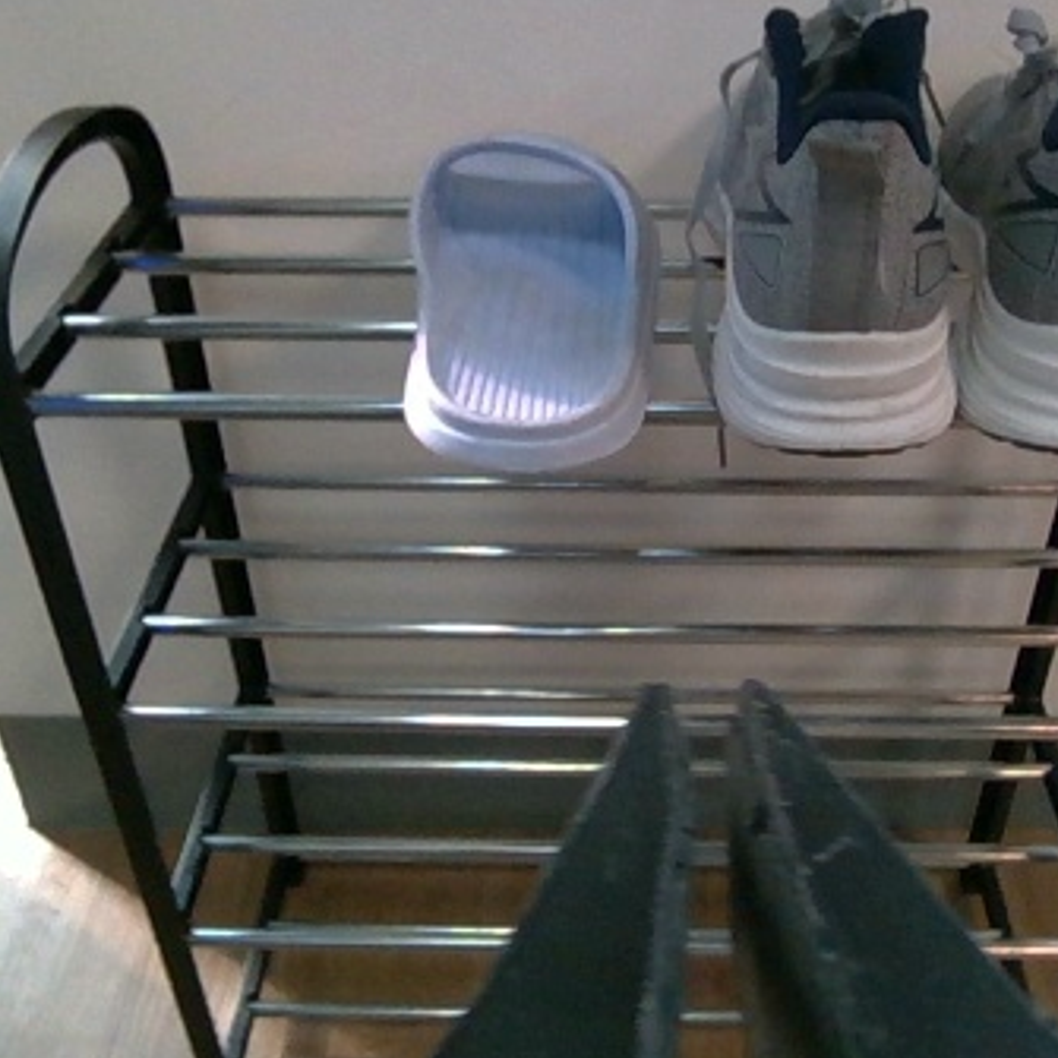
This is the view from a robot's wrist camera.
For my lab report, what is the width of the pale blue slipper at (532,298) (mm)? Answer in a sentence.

In reality, the pale blue slipper at (532,298) is 88 millimetres wide.

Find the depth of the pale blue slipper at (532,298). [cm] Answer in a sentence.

Measured from the camera, the pale blue slipper at (532,298) is 47.9 centimetres away.

